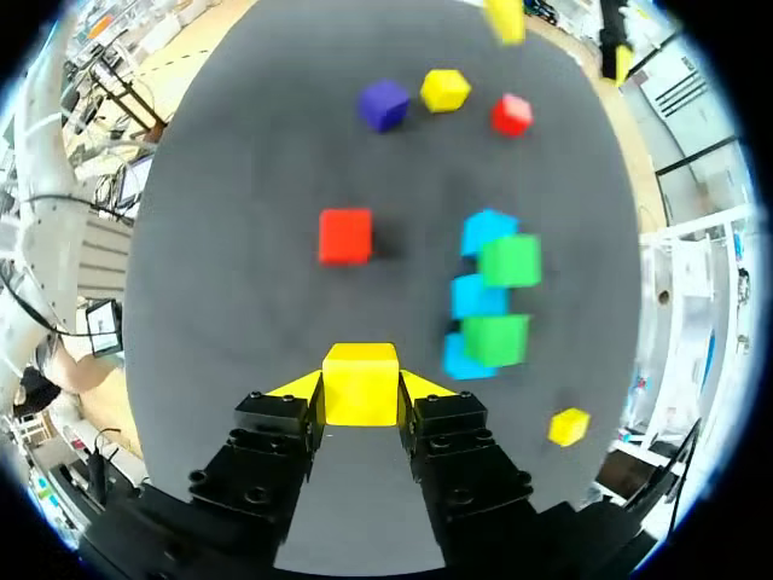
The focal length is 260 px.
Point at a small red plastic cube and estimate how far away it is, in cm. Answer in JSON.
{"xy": [344, 228], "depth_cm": 15.9}
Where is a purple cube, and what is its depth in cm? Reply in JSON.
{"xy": [384, 99], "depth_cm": 16.6}
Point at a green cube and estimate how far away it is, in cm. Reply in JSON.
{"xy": [511, 259], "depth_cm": 13.6}
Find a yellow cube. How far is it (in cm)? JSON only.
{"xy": [443, 90], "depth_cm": 17.2}
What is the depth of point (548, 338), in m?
0.199
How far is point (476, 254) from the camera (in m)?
0.179
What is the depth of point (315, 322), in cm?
18.4
